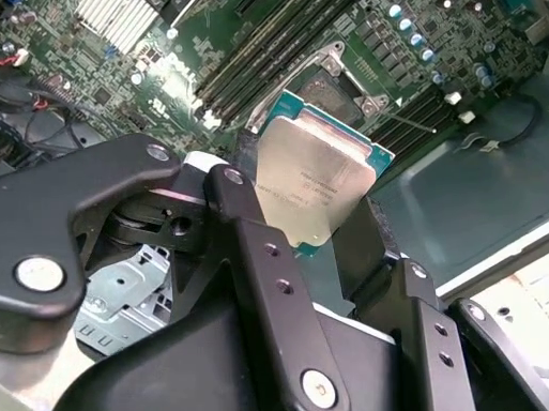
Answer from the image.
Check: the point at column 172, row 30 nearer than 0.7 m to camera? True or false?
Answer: True.
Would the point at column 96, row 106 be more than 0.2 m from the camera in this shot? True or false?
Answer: True.
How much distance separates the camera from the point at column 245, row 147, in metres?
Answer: 0.135 m.
